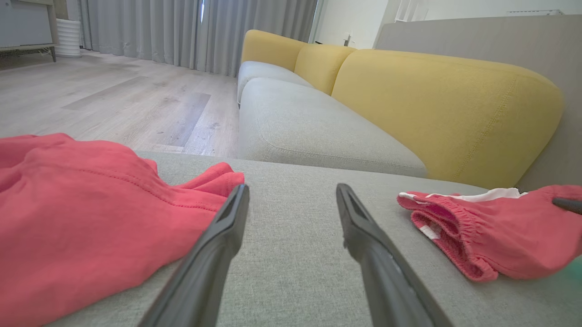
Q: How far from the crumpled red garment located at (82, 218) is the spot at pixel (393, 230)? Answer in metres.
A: 0.287 m
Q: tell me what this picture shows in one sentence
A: a gripper's two dark fingers reach over a grey surface with red fabric items on either side, with a yellow and grey sofa, a pale wood floor and grey curtains behind.
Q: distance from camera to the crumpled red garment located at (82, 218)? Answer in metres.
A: 0.132 m
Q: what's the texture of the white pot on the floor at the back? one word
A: ribbed
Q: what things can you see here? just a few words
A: red clothes, a sofa, curtains, wood floor, gripper fingers
